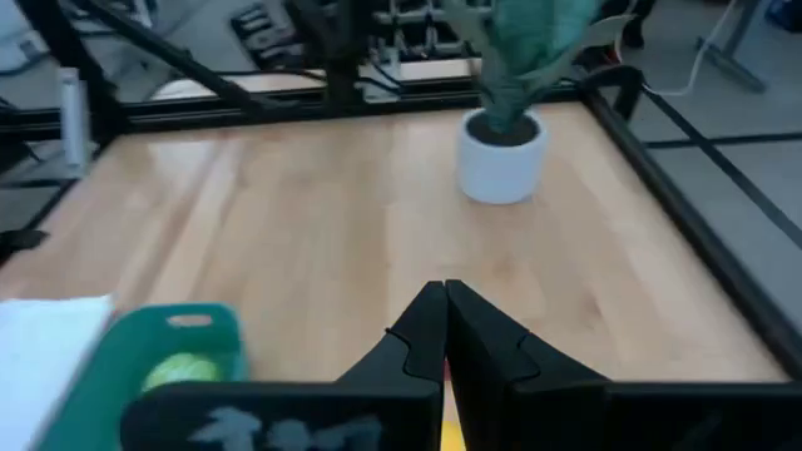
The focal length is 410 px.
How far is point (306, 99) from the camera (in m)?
0.656
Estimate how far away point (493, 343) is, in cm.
6.9
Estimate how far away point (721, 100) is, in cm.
230.0
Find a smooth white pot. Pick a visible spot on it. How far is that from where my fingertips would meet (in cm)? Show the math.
Where the fingertips would meet: at (441, 296), depth ≈ 10.9 cm
Smooth white pot: at (496, 169), depth ≈ 43.9 cm
Forward = object depth - fingertip depth = 43.9 - 10.9 = 33.0 cm
Right of the fingertips ≈ 9.2 cm
Down from the fingertips ≈ -8.1 cm
Straight-line distance = √(forward² + right² + down²) = √(33.0² + 9.2² + (-8.1)²) = 35.2 cm
